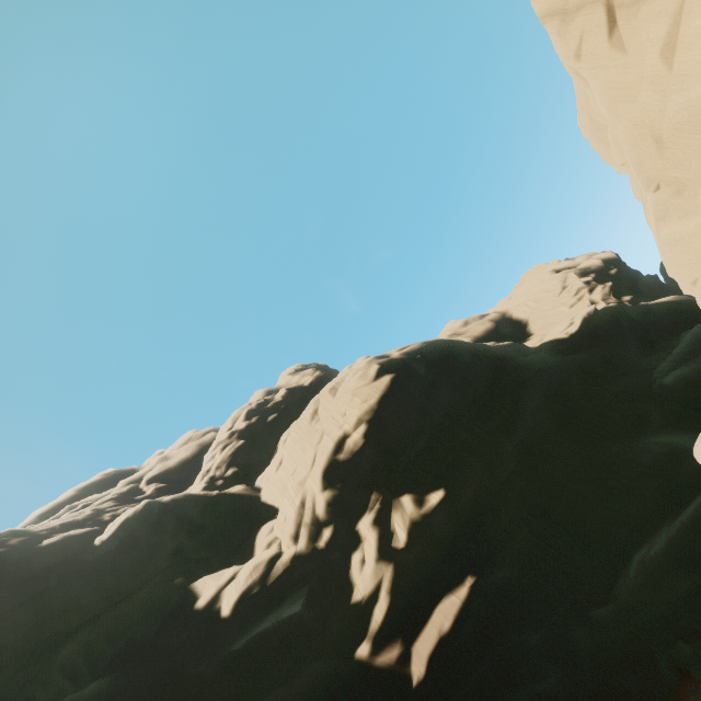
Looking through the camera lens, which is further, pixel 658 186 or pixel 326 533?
pixel 326 533

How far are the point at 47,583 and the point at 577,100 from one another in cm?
6491

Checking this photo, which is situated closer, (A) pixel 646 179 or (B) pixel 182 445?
(A) pixel 646 179

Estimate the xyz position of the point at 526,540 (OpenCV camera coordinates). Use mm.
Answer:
(13832, 14953, 27578)

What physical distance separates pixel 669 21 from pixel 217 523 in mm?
51830

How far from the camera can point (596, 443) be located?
109ft

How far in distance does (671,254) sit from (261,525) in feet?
132

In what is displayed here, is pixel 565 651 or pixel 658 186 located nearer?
pixel 658 186

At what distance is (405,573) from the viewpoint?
27.6 meters

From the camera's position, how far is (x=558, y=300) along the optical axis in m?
65.2

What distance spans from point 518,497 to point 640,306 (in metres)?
41.1

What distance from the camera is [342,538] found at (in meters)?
31.5

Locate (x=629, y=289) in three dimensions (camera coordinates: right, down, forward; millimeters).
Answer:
(49931, -10889, 62781)

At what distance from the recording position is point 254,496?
44.1m

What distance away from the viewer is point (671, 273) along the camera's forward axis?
10672 mm

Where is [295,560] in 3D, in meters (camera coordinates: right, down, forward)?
(-4.95, 18.79, 31.39)

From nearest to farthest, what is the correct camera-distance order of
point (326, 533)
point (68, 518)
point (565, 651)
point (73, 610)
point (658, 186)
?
point (658, 186) < point (565, 651) < point (326, 533) < point (73, 610) < point (68, 518)

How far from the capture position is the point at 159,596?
34062 mm

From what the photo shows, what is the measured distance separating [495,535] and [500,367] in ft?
65.7

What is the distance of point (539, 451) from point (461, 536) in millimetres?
12100

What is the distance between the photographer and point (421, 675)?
843 inches

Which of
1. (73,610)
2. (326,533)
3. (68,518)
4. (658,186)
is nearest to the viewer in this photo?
(658,186)

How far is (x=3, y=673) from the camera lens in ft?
108
